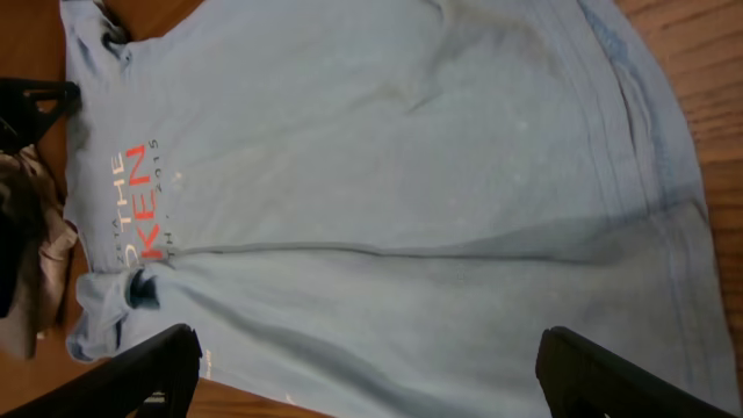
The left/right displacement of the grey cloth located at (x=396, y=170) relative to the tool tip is 16 mm to the right.
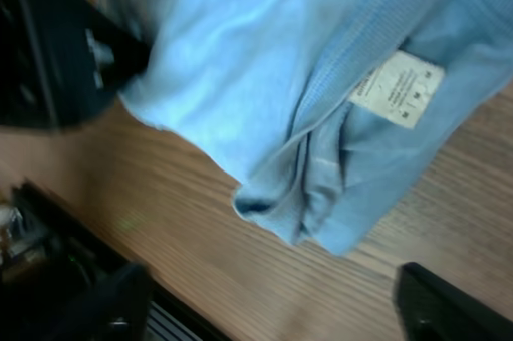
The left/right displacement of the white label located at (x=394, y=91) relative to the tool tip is 50 mm to the right.
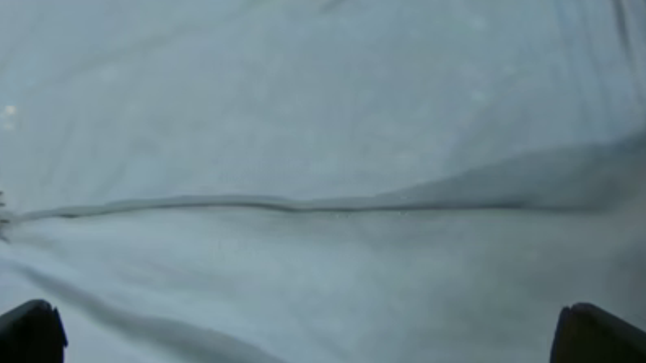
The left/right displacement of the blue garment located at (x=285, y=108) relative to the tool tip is 11 mm to the left.
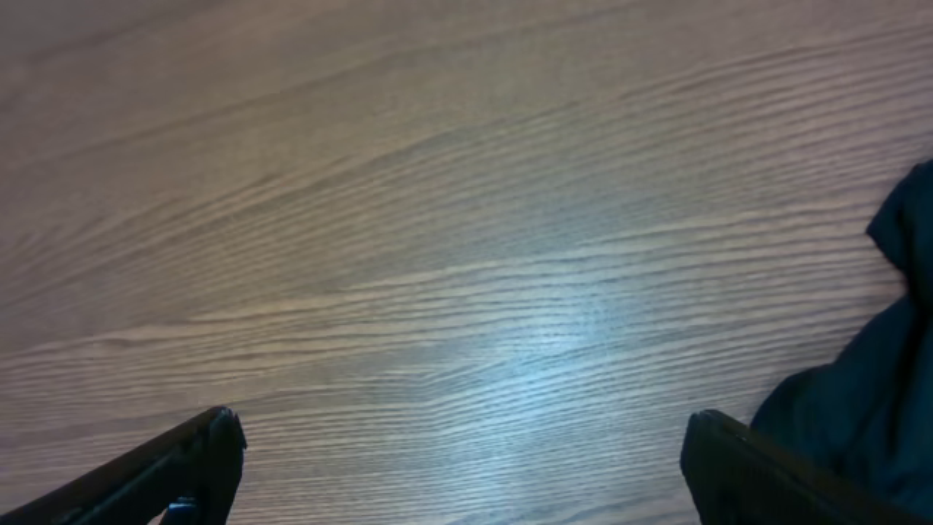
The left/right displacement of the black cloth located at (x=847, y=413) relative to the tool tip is 204 mm to the right.
